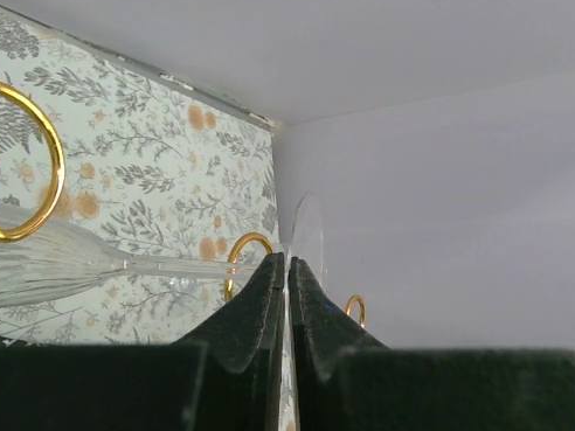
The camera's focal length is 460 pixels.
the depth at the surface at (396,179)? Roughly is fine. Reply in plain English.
Around 0.87m.

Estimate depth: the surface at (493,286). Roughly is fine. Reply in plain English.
Estimated at 0.77m.

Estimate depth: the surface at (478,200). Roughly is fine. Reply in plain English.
I'd say 0.80m.

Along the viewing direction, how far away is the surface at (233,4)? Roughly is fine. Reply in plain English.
I'd say 0.50m.

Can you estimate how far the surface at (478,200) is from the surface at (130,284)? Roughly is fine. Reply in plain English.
That's roughly 0.59m.

